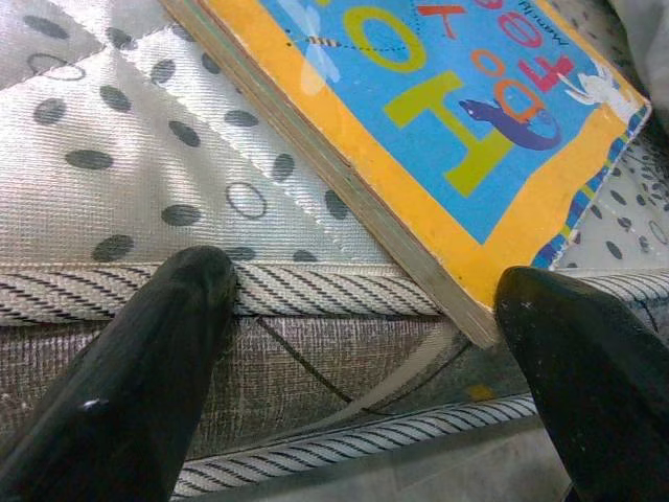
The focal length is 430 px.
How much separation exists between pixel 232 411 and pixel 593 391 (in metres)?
0.075

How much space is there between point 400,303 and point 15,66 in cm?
10.8

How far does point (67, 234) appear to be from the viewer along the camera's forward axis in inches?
3.48

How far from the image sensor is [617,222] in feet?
0.612

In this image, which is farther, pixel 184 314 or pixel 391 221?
pixel 391 221

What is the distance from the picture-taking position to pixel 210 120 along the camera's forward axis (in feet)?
0.385

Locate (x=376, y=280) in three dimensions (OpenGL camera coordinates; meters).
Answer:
(0.010, -0.008, -0.111)

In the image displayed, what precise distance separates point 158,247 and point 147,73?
0.052 meters

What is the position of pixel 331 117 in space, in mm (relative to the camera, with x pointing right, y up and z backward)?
(-2, 35, -113)

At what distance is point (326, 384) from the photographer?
0.107 meters

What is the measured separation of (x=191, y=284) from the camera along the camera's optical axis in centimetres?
7.7

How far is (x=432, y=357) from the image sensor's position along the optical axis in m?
0.116

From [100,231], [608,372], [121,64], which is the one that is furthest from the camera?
[121,64]

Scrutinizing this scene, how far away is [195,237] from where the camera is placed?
4.07 inches

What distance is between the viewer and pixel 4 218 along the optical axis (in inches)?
3.31

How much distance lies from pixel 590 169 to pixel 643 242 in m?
0.053

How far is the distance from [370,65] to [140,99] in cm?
6.7

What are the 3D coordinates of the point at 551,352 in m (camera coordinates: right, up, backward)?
(0.039, -0.019, -0.078)

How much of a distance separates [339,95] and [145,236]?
2.48 inches

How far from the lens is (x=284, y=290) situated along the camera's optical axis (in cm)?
10.3

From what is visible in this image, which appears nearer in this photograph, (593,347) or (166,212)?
(593,347)

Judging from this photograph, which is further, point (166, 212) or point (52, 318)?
point (166, 212)

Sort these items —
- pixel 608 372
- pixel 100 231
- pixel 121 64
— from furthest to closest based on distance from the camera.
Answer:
1. pixel 121 64
2. pixel 100 231
3. pixel 608 372
